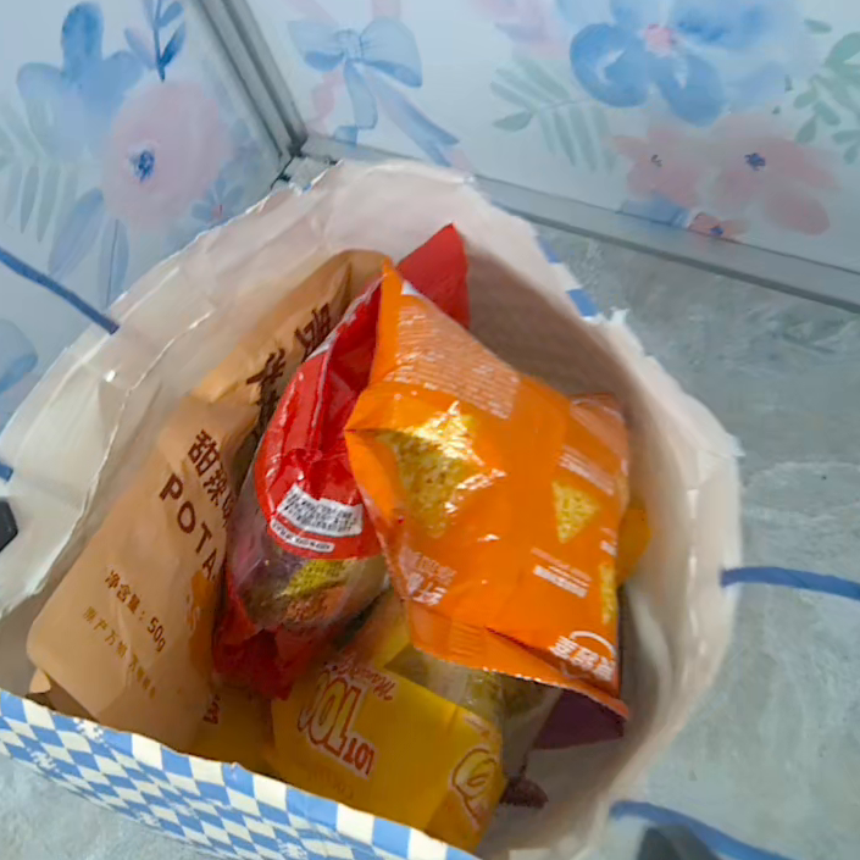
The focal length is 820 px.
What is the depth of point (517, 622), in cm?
28.9
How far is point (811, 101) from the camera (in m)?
0.48
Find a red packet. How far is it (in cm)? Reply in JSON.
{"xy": [299, 494], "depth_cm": 33.1}
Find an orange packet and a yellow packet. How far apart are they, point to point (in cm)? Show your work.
Orange packet: at (498, 494), depth ≈ 28.7 cm
Yellow packet: at (394, 747), depth ≈ 32.0 cm
Difference across the image ≈ 10.1 cm
Depth difference = 32.0 - 28.7 = 3.3 cm
Straight-line distance = √(difference across the image² + depth difference²) = √(10.1² + 3.3²) = 10.6 cm
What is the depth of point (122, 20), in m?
0.70
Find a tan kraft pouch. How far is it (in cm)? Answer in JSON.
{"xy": [140, 558], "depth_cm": 31.8}
